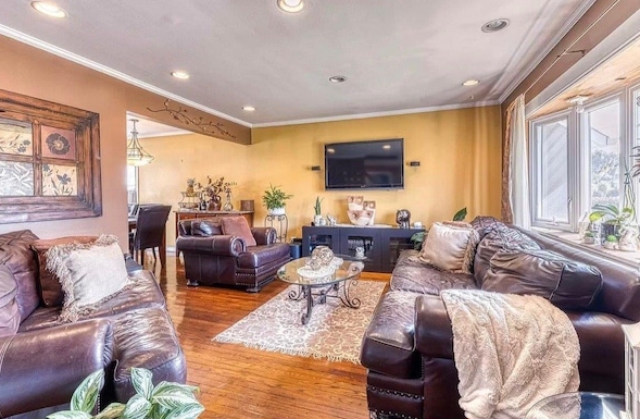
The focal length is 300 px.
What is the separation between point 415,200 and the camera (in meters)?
4.71

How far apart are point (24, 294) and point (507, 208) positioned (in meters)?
4.46

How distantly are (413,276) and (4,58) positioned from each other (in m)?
3.70

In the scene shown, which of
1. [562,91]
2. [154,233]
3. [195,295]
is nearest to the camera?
[562,91]

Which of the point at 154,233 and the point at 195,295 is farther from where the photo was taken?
the point at 154,233

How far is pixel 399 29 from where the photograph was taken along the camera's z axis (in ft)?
7.58

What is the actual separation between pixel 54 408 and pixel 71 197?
2.16 m

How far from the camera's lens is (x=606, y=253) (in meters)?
1.92

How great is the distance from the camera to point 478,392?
49.3 inches

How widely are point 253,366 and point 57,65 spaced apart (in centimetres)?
301

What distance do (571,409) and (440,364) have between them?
1.50 feet

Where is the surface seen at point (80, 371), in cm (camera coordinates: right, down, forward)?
(-89, 60, 109)

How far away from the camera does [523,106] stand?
309 centimetres

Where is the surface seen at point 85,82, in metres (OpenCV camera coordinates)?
(-2.22, -1.20, 2.79)

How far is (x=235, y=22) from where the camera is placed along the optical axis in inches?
85.2

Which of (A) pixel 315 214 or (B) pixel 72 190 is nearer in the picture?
(B) pixel 72 190

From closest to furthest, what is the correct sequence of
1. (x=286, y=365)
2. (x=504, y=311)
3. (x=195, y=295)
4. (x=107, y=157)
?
1. (x=504, y=311)
2. (x=286, y=365)
3. (x=107, y=157)
4. (x=195, y=295)

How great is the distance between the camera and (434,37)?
8.03ft

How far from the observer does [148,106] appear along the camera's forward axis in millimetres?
3435

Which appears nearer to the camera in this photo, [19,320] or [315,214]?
[19,320]

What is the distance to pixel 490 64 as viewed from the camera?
118 inches

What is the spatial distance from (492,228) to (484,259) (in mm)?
619

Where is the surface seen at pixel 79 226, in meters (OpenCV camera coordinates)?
(-2.24, 0.16, 2.76)
